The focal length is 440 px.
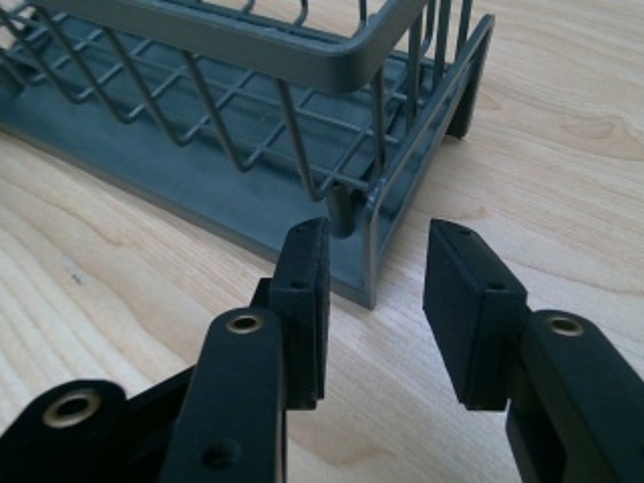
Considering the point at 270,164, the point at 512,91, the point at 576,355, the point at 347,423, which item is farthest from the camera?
the point at 512,91

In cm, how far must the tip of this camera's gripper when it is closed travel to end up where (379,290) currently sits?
5.1

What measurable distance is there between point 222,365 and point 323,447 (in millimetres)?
90

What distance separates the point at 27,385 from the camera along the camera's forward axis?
0.534 feet

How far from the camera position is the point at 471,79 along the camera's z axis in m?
0.171

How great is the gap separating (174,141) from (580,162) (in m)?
0.167

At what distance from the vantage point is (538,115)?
0.642 feet

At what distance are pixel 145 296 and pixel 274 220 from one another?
60 millimetres

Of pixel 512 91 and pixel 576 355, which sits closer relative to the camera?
pixel 576 355

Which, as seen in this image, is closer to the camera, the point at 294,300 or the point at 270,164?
the point at 294,300

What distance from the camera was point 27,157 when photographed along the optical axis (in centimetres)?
22.8

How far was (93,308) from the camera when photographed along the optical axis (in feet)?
0.577

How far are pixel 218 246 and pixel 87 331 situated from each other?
5.8 cm

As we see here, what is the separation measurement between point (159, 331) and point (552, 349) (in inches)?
5.58

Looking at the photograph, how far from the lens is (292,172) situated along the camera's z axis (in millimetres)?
173

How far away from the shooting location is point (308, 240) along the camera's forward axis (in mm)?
92

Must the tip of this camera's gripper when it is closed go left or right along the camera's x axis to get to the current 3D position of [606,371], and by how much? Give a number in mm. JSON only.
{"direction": "right", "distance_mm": 25}

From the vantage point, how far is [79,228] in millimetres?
199

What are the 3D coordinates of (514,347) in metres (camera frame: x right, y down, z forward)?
(0.033, 0.018, 0.074)

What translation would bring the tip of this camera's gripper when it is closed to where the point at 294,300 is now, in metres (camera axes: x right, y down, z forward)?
(-0.019, 0.003, -0.038)

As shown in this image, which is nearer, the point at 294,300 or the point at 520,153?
the point at 294,300

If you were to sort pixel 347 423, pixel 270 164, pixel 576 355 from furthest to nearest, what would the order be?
pixel 270 164 > pixel 347 423 > pixel 576 355

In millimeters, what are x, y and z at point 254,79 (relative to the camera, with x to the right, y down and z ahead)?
(-30, -72, 197)

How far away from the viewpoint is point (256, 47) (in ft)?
0.294

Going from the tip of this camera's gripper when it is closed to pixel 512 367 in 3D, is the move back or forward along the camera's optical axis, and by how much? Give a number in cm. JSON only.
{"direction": "back", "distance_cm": 3.8}

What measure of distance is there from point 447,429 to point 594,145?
13.6cm

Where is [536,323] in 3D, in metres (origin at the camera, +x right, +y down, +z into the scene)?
(0.035, 0.013, 0.069)
